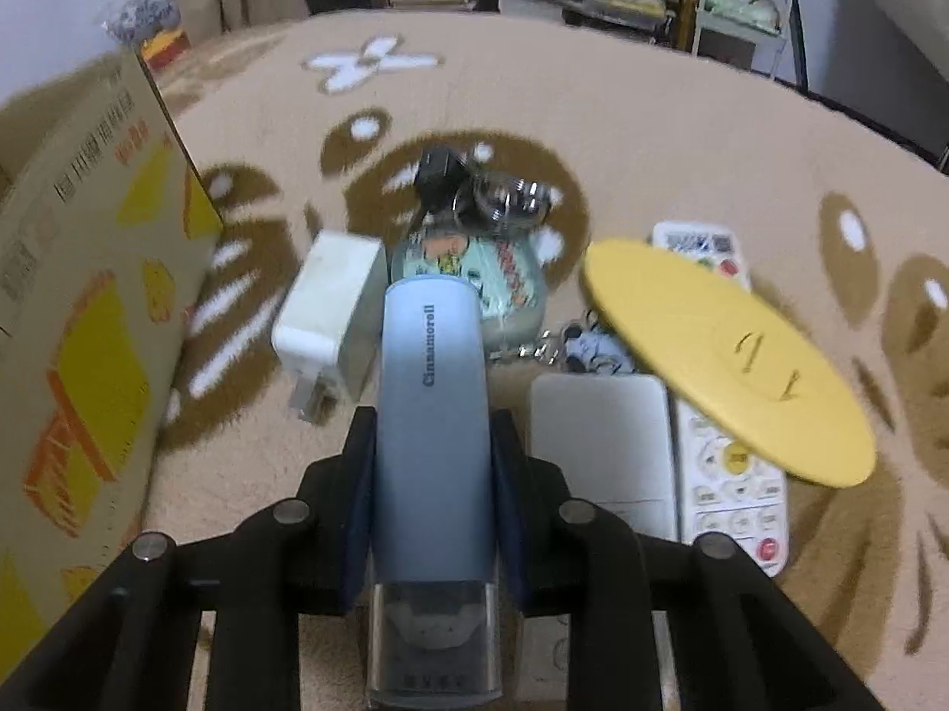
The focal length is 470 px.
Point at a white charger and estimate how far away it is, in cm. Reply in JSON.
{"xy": [328, 323], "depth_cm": 14.6}
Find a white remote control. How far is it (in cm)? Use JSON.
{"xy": [733, 493], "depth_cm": 12.2}
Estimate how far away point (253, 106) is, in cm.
30.1
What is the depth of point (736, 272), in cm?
16.4
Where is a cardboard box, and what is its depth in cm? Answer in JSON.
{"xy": [27, 254], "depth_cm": 9.9}
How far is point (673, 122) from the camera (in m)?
0.247
